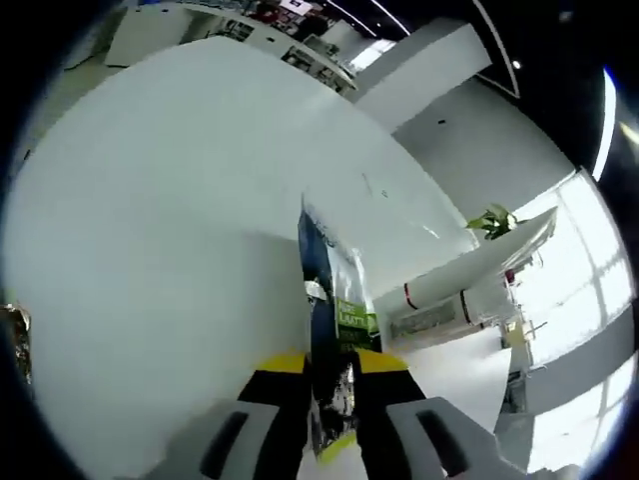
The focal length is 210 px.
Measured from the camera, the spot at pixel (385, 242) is 27.1 centimetres away.
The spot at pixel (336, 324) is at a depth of 10.7 centimetres.
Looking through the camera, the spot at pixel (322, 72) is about 274.4 centimetres away.
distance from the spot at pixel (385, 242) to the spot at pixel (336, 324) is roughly 18.5 centimetres
